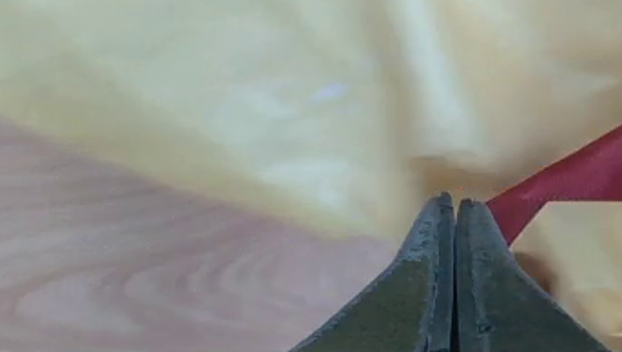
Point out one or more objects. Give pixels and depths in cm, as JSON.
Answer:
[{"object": "orange-yellow paper", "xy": [407, 9], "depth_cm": 15.7}]

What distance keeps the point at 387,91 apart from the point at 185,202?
133 mm

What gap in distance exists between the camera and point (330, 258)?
0.278 m

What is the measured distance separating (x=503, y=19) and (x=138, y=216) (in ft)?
0.566

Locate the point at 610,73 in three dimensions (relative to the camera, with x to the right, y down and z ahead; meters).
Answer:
(0.068, -0.023, 0.168)

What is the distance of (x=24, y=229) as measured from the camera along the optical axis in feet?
0.990

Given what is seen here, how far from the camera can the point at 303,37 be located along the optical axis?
177 millimetres

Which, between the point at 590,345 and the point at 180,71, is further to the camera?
the point at 180,71

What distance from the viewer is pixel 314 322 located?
11.00 inches

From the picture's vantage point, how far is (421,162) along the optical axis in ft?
0.545

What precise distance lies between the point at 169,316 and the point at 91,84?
10.9 centimetres

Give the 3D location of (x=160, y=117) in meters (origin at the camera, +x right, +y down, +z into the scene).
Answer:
(-0.036, -0.015, 0.202)

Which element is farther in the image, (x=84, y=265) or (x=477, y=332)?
(x=84, y=265)

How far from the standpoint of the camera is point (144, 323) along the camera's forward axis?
0.292 metres

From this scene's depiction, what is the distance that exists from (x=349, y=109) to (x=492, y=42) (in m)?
0.039

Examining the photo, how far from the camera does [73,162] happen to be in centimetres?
29.8

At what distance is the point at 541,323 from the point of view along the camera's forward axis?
0.086 meters

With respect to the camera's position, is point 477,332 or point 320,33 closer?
point 477,332
